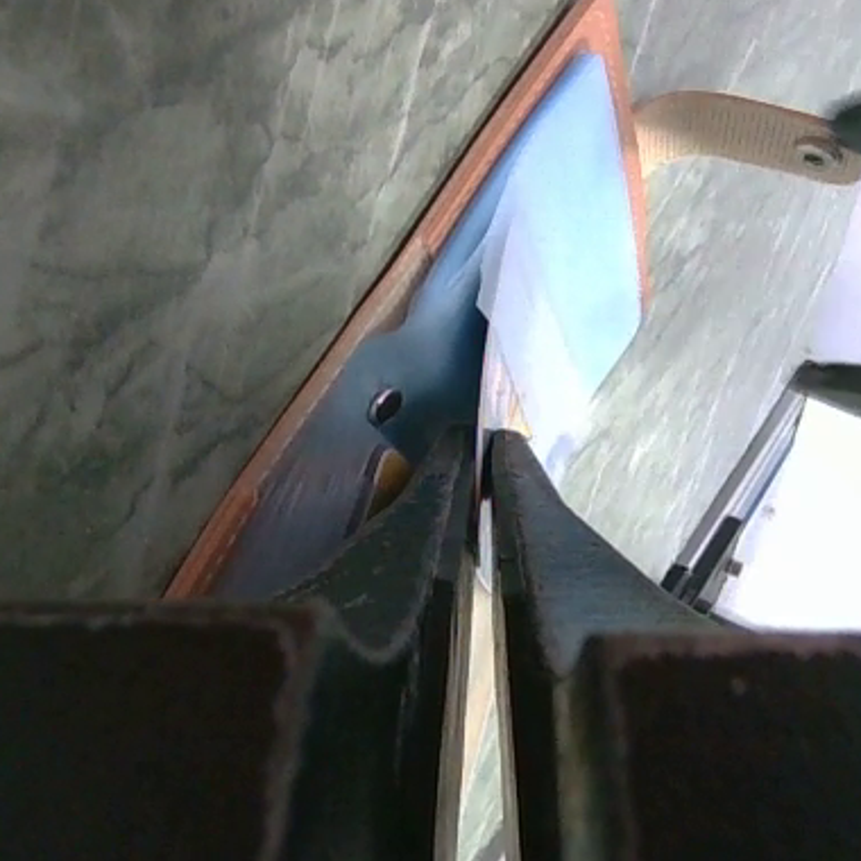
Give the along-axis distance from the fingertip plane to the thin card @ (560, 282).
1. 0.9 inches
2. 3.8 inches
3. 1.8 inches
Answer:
3
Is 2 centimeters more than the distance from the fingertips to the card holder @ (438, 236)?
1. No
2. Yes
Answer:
1
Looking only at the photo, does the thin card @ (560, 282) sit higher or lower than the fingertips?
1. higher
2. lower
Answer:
1
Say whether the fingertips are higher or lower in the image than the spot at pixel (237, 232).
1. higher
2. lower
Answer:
2
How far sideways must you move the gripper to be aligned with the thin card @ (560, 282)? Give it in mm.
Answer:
right 13 millimeters
